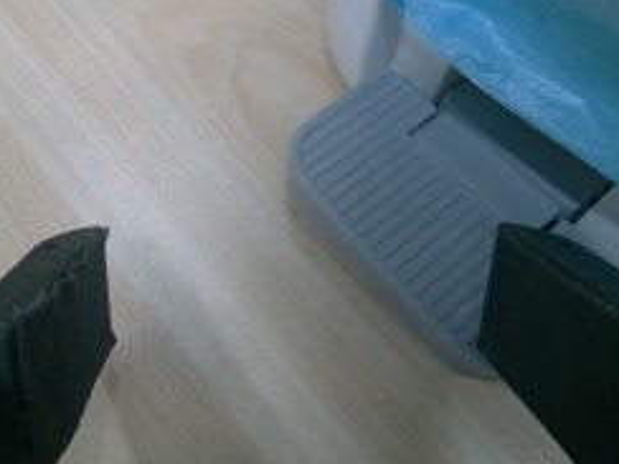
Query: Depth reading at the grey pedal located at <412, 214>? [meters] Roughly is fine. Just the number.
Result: 0.12
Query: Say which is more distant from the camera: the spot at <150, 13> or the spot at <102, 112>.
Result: spot at <150, 13>
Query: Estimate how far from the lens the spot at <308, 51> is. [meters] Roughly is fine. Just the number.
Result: 0.16
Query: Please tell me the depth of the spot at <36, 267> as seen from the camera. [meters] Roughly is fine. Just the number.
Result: 0.07
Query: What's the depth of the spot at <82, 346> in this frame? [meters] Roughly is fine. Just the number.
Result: 0.08
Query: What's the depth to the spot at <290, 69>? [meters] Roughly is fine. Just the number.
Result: 0.16
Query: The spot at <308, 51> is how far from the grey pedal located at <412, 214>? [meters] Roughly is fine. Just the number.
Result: 0.07
